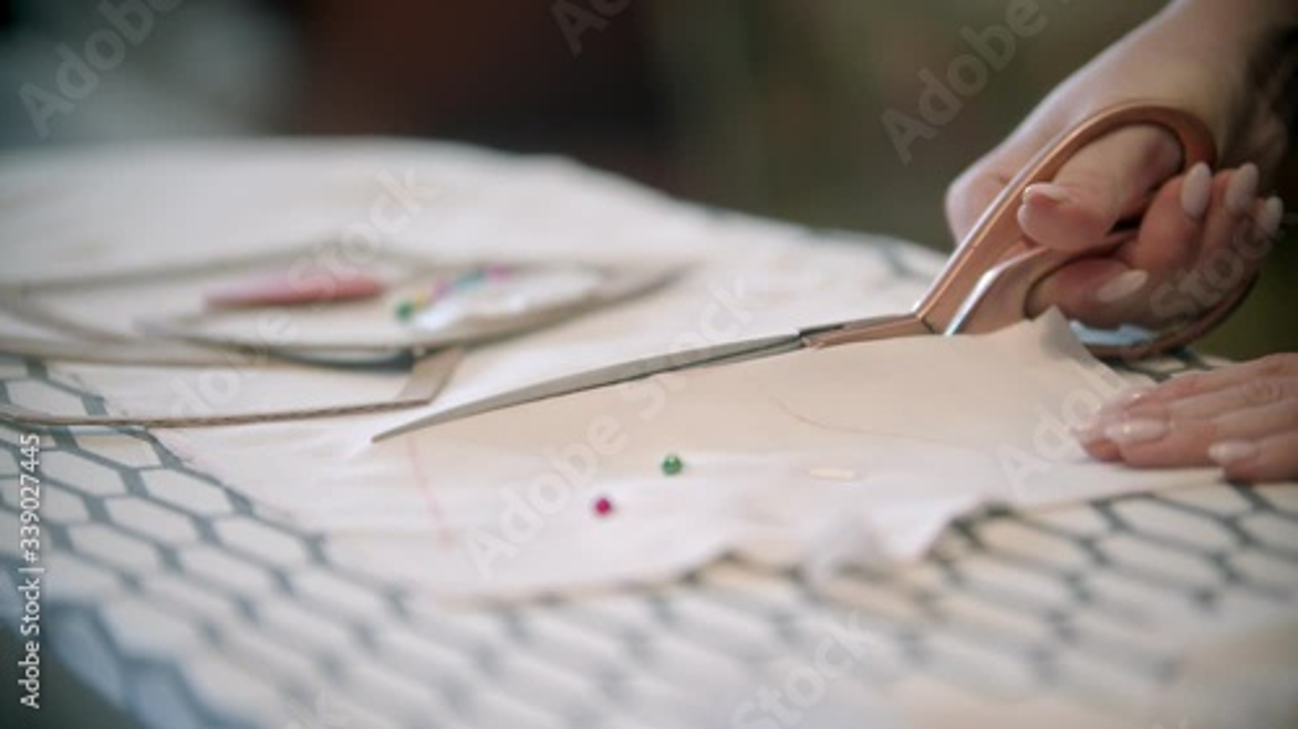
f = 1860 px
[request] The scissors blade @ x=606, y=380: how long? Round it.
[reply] 11 centimeters.
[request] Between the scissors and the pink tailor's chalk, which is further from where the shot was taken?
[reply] The pink tailor's chalk.
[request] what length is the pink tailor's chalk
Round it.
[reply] 6 centimeters.
